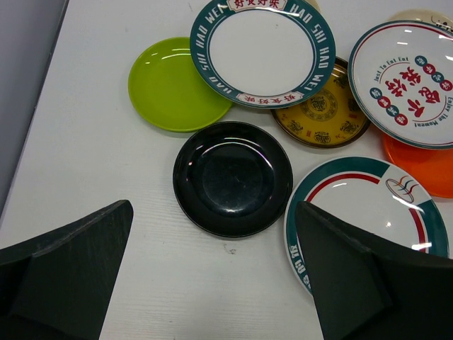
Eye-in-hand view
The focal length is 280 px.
Question: Would a gripper nudging the orange plate near <425, 166> straight to the image's closest side edge push it right or left?
Answer: right

Question: Which side edge of the image, left or right, would the brown plate near <311, 117> reach first if pushed sideways along the shortest route out?
Answer: right

Question: Which half of the photo would a careless crop have to discard to lose the part of the brown plate near <311, 117>, right or left?
Answer: right

